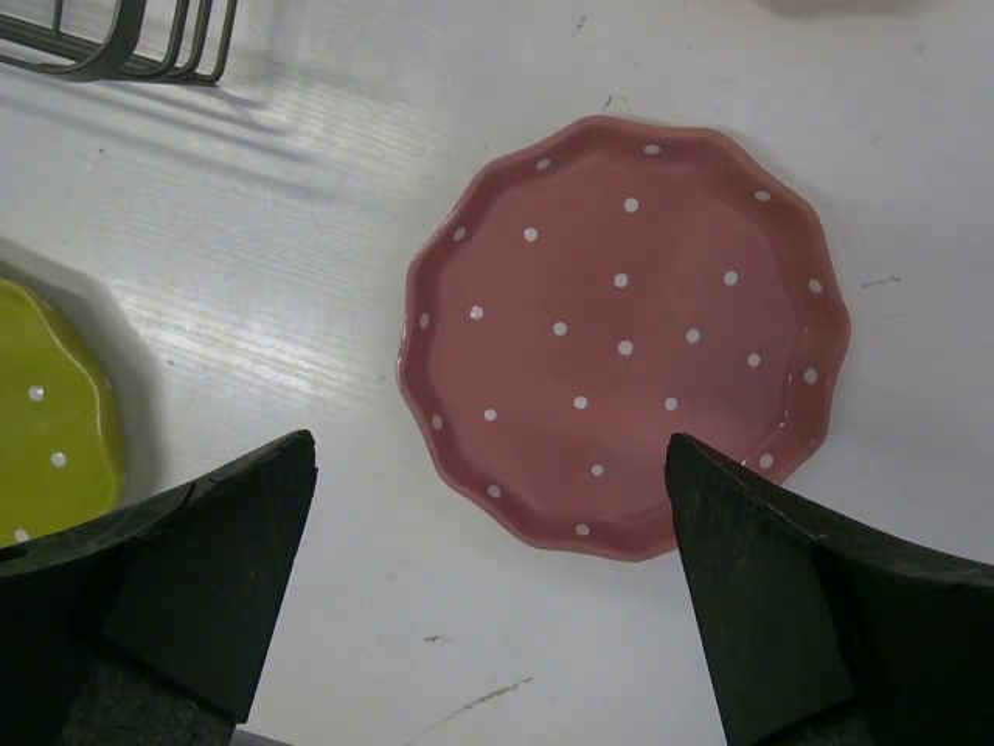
Must the yellow-green plate at pixel (59, 428) go left or right to be in the horizontal centre of the picture?
Answer: right
Judging by the photo, are the gripper fingertips left of the dish rack at pixel (177, 45) or right of it?
Answer: right
Quick check: does the pink plate at pixel (623, 288) need to move right to match the stationary gripper's horizontal position? Return a boolean.
Answer: false
Looking at this image, if the gripper moves 10 cm forward, will the fingertips stop short of the dish rack at pixel (177, 45)? Return a boolean.
Answer: true
Would 24 cm of travel straight ahead put the fingertips short of the pink plate at pixel (623, 288)? Return a boolean.
Answer: false
Should the yellow-green plate at pixel (59, 428) go down or up in the frame in order to reach the dish rack at pixel (177, 45)?
Answer: up
